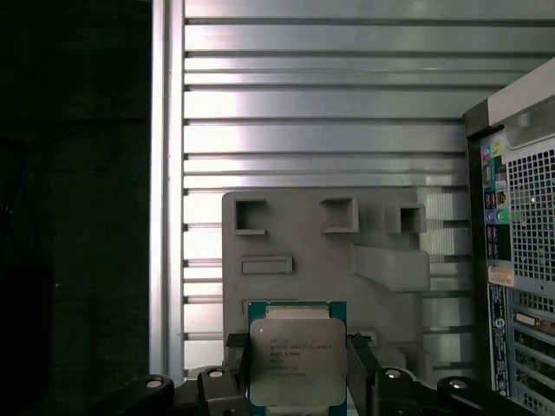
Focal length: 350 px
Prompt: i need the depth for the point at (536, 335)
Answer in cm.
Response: 32.4 cm

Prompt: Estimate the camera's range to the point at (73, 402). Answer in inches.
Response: 46.0 in

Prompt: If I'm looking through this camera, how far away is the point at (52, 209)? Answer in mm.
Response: 1202 mm

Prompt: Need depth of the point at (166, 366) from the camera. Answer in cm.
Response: 37.7 cm

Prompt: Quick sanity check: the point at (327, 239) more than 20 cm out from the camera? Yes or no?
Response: yes

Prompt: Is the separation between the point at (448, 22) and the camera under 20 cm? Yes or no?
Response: no

